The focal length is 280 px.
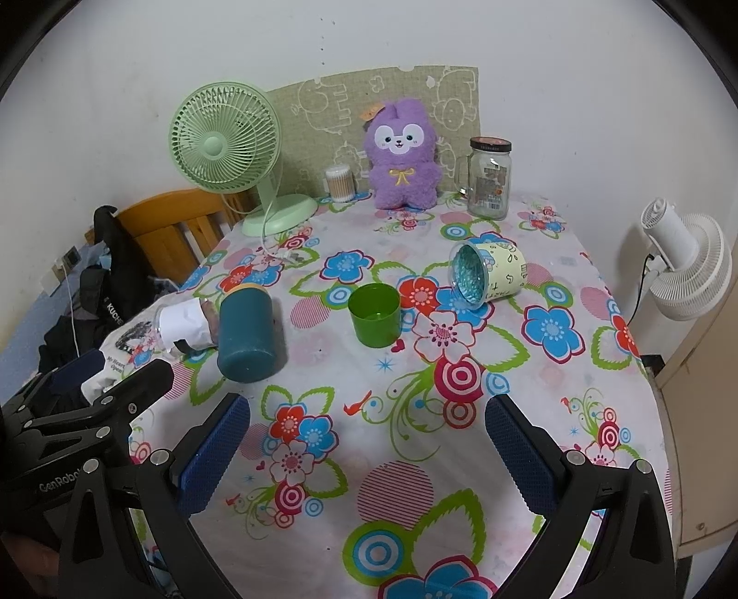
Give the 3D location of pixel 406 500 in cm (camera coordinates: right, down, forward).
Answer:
(3.0, 14.1, 18.3)

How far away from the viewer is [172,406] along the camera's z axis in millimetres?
269

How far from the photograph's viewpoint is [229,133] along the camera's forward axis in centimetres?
34.3

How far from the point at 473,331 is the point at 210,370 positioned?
308mm

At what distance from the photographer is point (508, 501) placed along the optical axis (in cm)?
16.4

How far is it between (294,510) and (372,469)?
0.245 ft

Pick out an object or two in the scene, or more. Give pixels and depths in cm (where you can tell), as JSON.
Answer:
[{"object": "green fan", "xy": [226, 143], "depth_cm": 35.3}, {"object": "pale yellow cup", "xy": [488, 278], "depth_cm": 26.7}, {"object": "small green cup", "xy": [373, 320]}, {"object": "teal bottle", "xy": [244, 333], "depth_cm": 26.3}]

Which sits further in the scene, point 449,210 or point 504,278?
point 449,210

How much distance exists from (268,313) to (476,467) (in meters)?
0.26

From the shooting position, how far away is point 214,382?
0.950 ft

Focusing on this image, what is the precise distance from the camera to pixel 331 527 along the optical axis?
17.3 cm

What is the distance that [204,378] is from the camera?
295 millimetres

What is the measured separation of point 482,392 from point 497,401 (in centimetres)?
15.1

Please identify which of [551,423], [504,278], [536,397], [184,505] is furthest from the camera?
[504,278]

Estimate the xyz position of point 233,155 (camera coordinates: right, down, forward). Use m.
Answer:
(-0.219, -0.263, 0.374)

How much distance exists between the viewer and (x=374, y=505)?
0.18 m

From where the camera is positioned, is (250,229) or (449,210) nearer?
(449,210)

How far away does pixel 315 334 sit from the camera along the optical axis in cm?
31.9
